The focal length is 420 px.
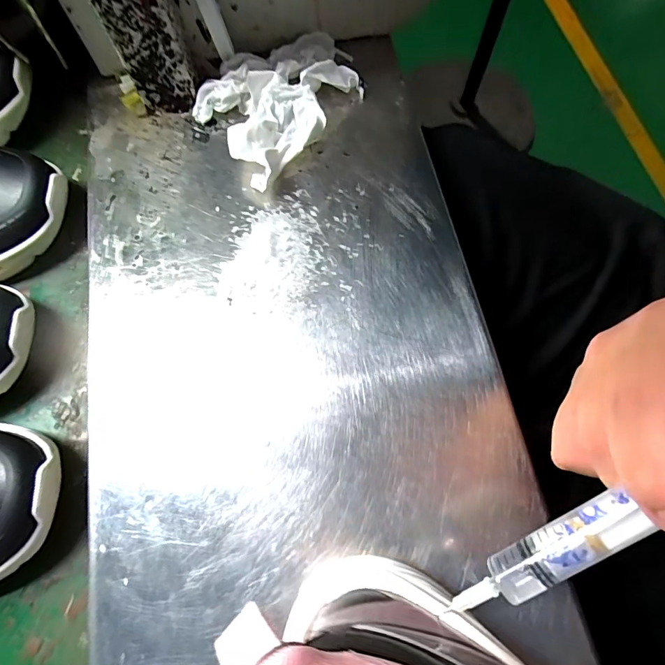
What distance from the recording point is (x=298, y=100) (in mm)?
294

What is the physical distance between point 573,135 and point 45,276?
127.0cm

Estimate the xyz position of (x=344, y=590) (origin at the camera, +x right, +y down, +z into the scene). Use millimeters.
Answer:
(5, 107, 174)

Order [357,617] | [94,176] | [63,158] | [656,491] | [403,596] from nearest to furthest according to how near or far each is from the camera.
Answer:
[656,491] < [357,617] < [403,596] < [94,176] < [63,158]

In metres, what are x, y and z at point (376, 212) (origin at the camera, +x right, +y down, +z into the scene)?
(0.029, -0.079, 0.275)

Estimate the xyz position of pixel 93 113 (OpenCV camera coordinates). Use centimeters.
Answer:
(-17.1, -15.7, 30.2)

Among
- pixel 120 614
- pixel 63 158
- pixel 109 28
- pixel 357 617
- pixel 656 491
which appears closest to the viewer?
pixel 656 491

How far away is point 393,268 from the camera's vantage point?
0.263m

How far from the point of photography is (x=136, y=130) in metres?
0.299

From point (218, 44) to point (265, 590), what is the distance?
33.1 centimetres

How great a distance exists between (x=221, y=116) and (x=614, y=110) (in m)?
1.212

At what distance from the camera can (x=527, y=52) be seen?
3.124 ft

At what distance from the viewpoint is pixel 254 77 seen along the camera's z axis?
0.942 ft

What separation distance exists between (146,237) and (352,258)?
0.135 m

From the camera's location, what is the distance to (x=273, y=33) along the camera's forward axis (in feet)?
0.993

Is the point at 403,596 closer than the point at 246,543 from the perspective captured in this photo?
Yes

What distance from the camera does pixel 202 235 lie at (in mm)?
273

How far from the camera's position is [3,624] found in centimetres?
23.1

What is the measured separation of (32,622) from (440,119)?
1.144m

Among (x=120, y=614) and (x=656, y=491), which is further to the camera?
(x=120, y=614)

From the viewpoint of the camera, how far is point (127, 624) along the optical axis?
0.203 meters

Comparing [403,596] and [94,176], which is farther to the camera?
[94,176]

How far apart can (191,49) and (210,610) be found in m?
0.359
